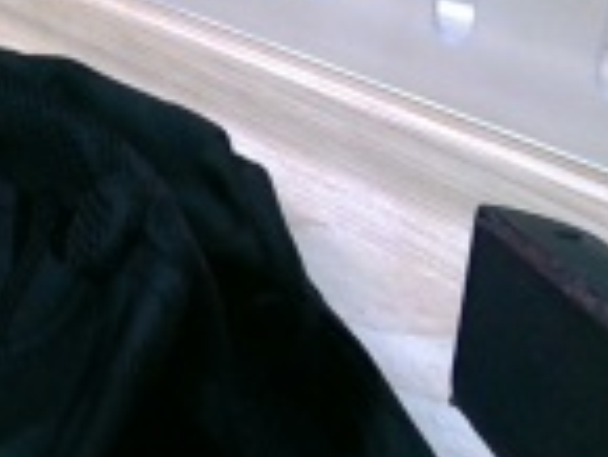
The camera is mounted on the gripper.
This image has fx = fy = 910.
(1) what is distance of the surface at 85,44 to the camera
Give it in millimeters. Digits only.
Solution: 270
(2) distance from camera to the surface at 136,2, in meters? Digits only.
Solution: 0.279
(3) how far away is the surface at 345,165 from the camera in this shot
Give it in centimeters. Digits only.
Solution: 24.2
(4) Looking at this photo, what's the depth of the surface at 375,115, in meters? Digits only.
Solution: 0.252
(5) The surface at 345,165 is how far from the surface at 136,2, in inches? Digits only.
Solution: 3.6
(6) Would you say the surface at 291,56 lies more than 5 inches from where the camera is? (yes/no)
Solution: Yes.
